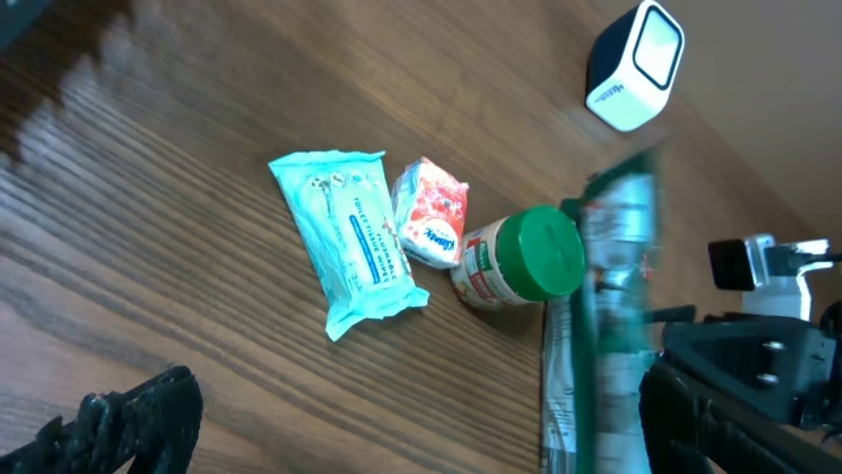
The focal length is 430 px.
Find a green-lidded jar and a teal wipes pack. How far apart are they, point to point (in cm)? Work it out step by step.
Green-lidded jar: at (521, 263), depth ≈ 28.3 cm
Teal wipes pack: at (332, 182), depth ≈ 28.4 cm
Difference across the image ≈ 13.7 cm
Depth difference = 28.4 - 28.3 = 0.1 cm
Distance = √(difference across the image² + depth difference²) = √(13.7² + 0.1²) = 13.7 cm
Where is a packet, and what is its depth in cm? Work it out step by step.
Position in the image: (428, 192)
Opposite edges: (425, 262), (431, 162)
Size in the image = √((431 - 425)² + (262 - 162)²) = 100 px
Real size ≈ 7.7 cm
Distance = focal length × real size / size in the image = 430 × 7.7 / 100 = 33.1 cm
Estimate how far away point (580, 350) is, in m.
0.33
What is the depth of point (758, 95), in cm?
64.8
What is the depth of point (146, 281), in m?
0.24
